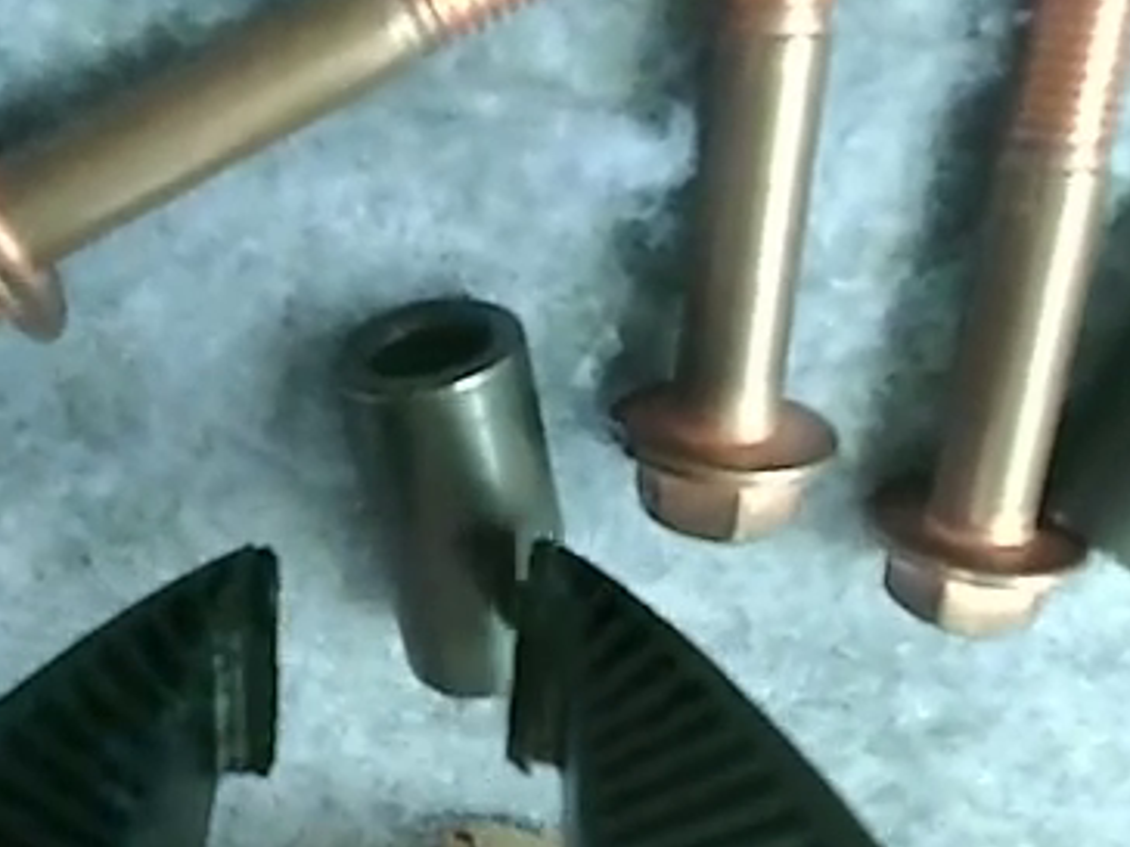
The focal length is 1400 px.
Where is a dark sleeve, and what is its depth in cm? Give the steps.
Pixel: (451, 473)
Edges: (419, 301), (497, 694)
Span in the image = √((497 − 419)² + (694 − 301)²) = 401 px
Actual span ≈ 3.8 cm
Depth = focal length × actual span ÷ span in the image = 1400 × 3.8 ÷ 401 = 13.3 cm
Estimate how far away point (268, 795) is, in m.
0.15
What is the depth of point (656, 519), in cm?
13.0
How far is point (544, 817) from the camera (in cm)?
15.7
